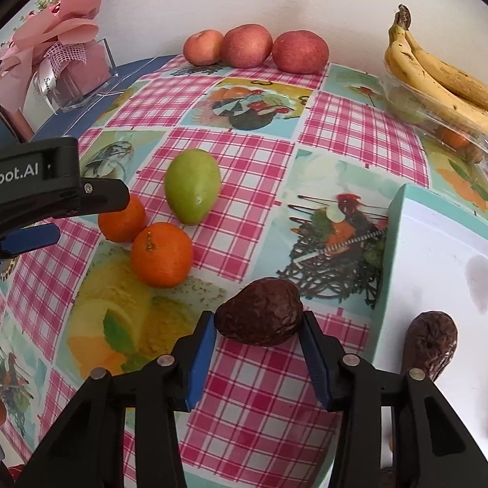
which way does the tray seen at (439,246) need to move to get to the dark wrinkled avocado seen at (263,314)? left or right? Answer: Left
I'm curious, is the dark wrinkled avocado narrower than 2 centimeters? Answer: No
